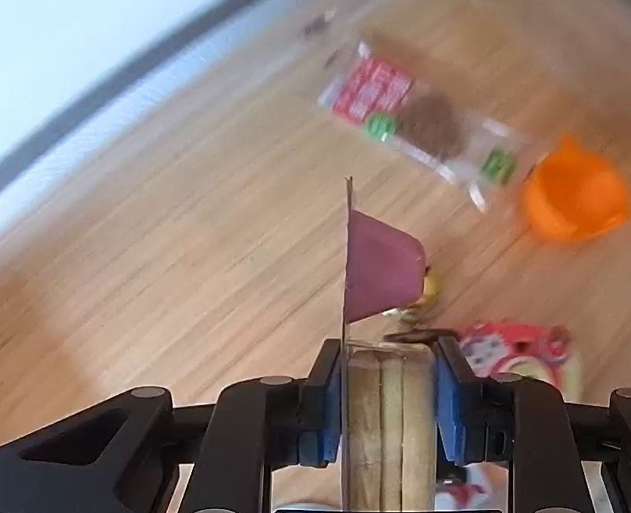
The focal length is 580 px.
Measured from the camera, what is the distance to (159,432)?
0.089 m

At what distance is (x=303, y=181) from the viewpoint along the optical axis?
271mm

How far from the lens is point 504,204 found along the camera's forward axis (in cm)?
26.1

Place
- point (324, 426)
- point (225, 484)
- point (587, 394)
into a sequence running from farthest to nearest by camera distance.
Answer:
1. point (587, 394)
2. point (324, 426)
3. point (225, 484)

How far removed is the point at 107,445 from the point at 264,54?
0.230 meters

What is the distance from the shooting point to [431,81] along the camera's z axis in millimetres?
283

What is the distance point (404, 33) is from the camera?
29.0 cm

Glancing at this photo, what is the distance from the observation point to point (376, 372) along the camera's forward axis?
130 mm

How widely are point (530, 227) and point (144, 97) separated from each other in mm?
186

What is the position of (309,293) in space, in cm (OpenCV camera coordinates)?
(-0.3, 1.6, 25.5)

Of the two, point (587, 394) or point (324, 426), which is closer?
point (324, 426)

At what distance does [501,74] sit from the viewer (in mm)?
284

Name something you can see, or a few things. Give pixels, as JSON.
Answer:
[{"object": "purple cup", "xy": [379, 273]}, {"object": "clear pack", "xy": [389, 420]}, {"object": "wooden drawer", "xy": [87, 291]}]

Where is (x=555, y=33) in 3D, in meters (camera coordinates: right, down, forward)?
(0.121, -0.113, 0.266)

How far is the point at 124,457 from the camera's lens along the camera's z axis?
7.7 centimetres

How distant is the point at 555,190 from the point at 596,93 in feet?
0.220

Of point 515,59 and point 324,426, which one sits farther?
point 515,59

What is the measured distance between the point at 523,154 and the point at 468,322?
9.2 centimetres
